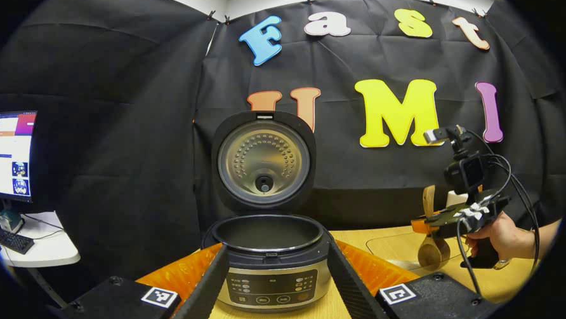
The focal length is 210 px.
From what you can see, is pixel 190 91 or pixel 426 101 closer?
pixel 426 101

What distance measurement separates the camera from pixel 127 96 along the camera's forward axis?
61.2 centimetres

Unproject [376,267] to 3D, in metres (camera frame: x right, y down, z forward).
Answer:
(0.055, 0.071, 0.093)

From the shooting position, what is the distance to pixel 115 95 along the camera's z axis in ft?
1.853

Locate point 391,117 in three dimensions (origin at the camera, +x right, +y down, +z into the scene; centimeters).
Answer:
(39.9, -17.6, 64.5)

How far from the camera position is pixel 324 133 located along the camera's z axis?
2.435 ft

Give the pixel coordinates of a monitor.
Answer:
(6, 152)

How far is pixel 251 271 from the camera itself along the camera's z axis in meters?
0.204

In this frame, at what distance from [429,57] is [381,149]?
527 mm

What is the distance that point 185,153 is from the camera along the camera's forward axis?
84.4 cm

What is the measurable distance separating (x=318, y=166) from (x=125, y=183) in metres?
0.769

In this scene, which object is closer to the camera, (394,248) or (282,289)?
(282,289)

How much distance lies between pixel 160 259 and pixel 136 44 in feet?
3.641

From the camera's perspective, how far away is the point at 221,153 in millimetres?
392

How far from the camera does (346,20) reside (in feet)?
2.387

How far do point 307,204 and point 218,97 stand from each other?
68.2cm

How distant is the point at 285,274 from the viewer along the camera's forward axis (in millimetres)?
207
